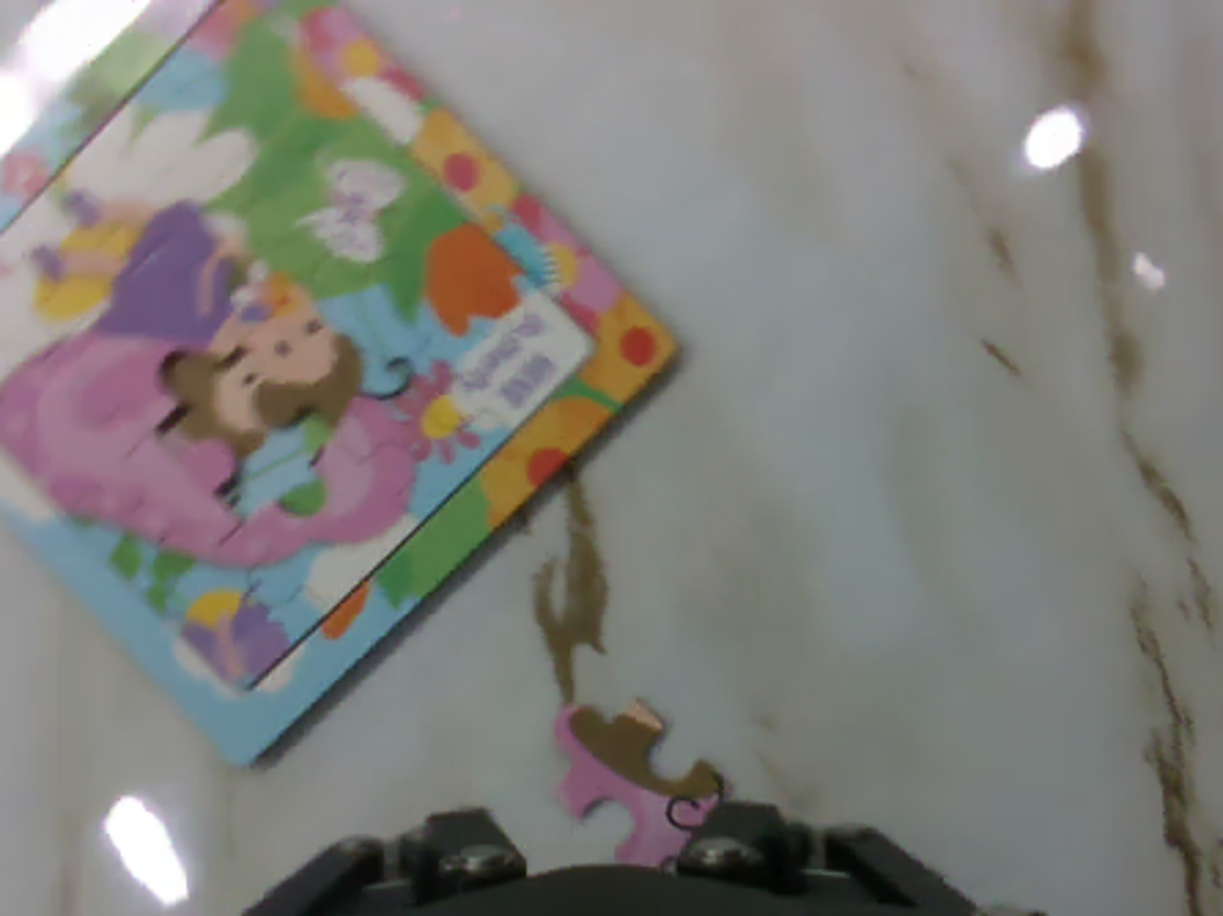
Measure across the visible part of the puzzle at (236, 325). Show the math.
Real span ≈ 14.7 cm
Edge pixels: (42, 124), (461, 557)
Span in pixels = √((461 − 42)² + (557 − 124)²) = 603 px
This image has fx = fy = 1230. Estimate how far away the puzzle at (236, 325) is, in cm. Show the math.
Depth = focal length × real span / span in pixels = 1230 × 14.7 / 603 = 30.0 cm
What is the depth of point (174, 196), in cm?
29.8
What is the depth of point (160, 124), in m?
0.298
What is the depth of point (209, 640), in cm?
29.8
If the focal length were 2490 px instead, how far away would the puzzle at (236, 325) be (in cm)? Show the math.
Depth = focal length × real span / span in pixels = 2490 × 14.7 / 603 = 60.7 cm
